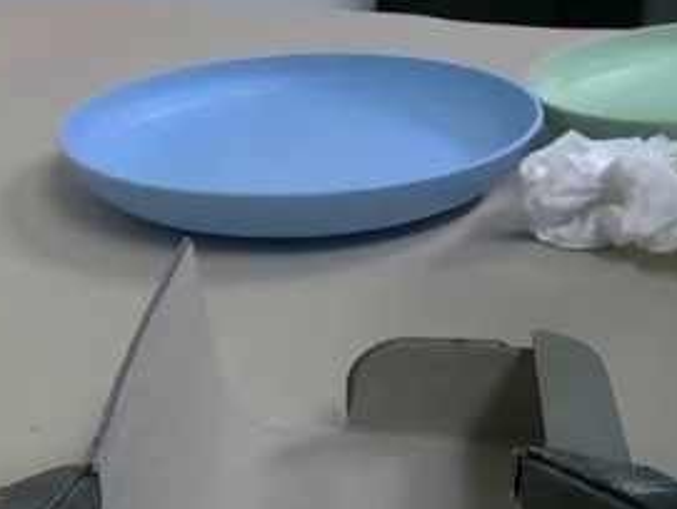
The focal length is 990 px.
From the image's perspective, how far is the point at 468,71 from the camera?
0.46 meters

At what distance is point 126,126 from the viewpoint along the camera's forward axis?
446 mm

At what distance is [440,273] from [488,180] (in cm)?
5.4

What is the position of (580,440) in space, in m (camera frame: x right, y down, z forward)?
(0.045, 0.035, 0.188)

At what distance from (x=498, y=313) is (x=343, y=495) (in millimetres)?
103

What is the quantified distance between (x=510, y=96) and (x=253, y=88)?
0.448 feet

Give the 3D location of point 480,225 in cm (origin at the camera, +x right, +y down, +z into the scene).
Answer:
(4.9, -0.9, 35.9)

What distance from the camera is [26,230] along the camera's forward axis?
0.36 metres

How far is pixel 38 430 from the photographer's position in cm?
23.8

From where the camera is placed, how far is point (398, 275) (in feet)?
1.06

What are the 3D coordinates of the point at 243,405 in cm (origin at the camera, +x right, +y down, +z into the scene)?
(-2.4, 3.9, 24.7)

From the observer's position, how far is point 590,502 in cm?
8.8

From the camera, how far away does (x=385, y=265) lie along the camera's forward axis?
1.081ft

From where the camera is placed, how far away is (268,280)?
1.040 feet

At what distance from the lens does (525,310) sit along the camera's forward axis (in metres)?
0.30

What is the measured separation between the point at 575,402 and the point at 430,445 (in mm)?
42
